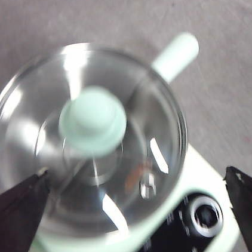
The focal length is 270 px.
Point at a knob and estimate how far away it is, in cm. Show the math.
Location: (92, 120)
Endpoints: (70, 99), (117, 146)
Size in the image = sqrt((117 - 70)**2 + (146 - 99)**2) = 66 px
Real size ~ 4.8 cm
Distance = focal length * real size / size in the image = 270 * 4.8 / 66 = 19.6 cm
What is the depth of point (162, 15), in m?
0.47
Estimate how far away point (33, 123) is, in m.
0.25
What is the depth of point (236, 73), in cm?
44.3
